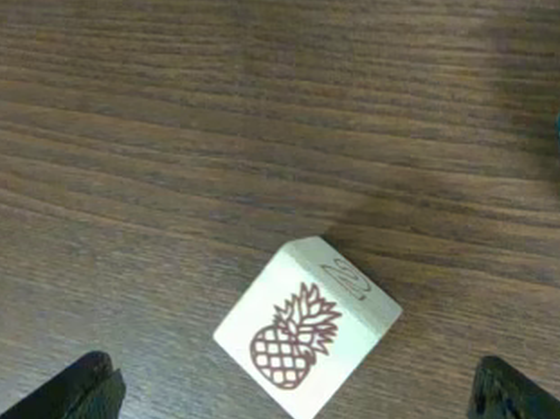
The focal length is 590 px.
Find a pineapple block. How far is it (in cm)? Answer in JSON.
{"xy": [314, 315], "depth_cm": 13.2}
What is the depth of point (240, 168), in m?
0.173
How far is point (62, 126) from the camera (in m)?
0.194
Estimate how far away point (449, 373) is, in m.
0.152
